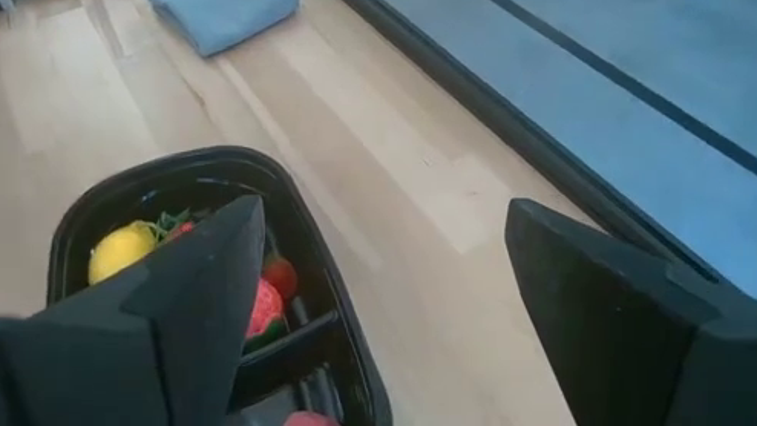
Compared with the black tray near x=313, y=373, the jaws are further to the right in the image.
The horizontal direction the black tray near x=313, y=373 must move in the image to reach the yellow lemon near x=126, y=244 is left.
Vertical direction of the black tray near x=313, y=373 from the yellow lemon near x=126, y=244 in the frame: down
